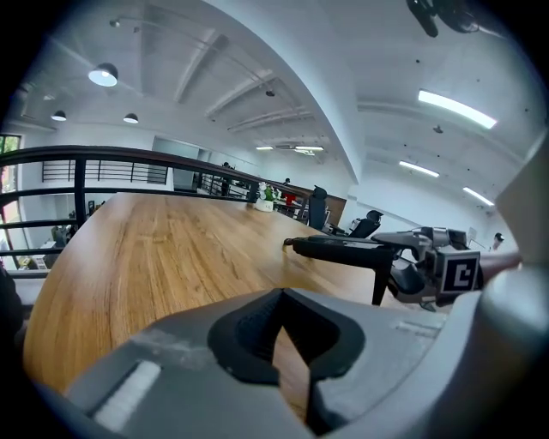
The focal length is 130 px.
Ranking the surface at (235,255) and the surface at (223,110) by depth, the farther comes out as the surface at (223,110).
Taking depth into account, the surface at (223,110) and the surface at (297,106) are 287 cm apart.
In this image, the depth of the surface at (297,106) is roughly 279 cm.
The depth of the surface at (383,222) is 382 cm.
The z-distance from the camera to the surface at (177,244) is 25 cm.
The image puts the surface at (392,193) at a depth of 358 cm.
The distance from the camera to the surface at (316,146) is 425 cm.
